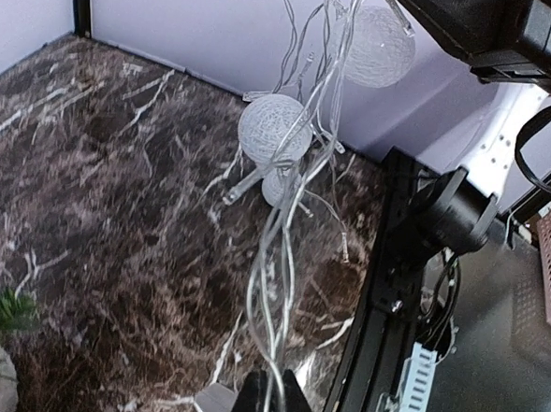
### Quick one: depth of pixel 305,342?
The camera is 31.1 centimetres from pixel 305,342.

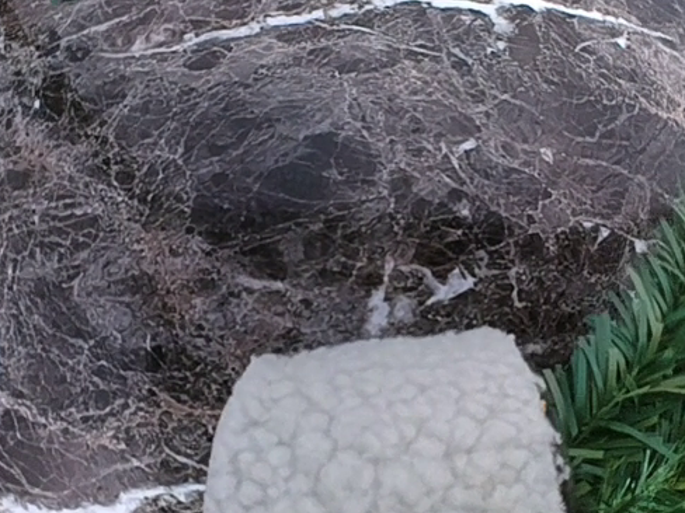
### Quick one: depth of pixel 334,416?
The camera is 7.8 centimetres from pixel 334,416.

